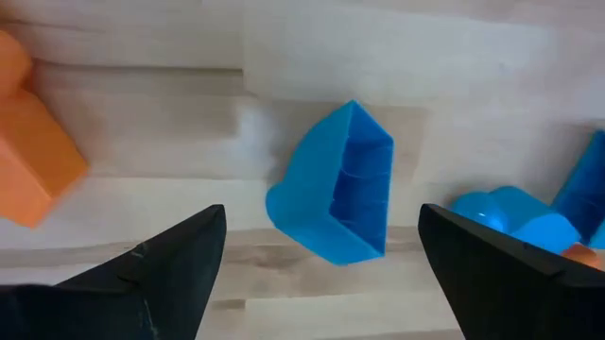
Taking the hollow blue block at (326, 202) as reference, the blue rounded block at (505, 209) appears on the right side in the photo.
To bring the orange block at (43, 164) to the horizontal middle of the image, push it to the right.
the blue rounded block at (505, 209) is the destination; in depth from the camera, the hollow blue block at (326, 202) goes farther
